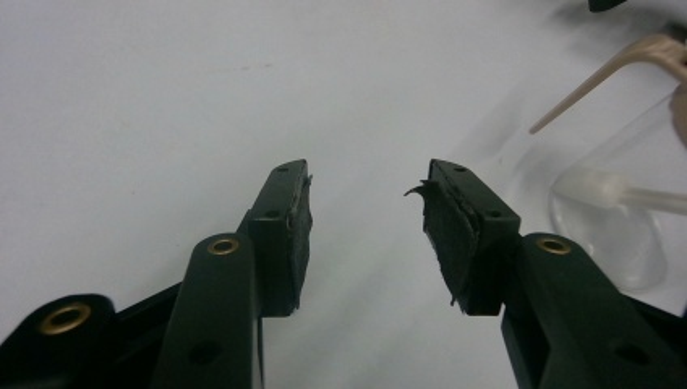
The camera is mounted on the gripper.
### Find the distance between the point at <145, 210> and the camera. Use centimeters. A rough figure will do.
16 centimeters

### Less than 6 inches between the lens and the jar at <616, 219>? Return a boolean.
False

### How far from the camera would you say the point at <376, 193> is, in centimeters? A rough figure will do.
19 centimeters

